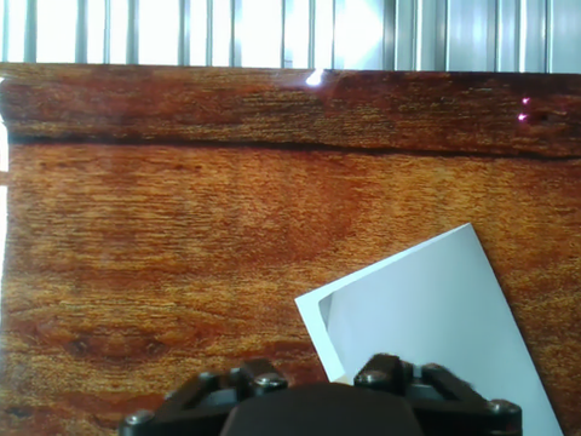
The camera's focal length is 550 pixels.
### Tell me the distance between the camera and point [191, 153].
Around 17.0 inches.

### Give me the depth of point [224, 162].
17.0 inches or so.

### Judge whether point [211, 102] lies more than 40 inches away from the camera. True or false?
False

### How far is point [207, 40] from me, looking through this camera?
Looks like 17.0 inches.

### How far apart, point to point, are point [224, 162] and point [211, 102]?
That's roughly 1.9 inches.

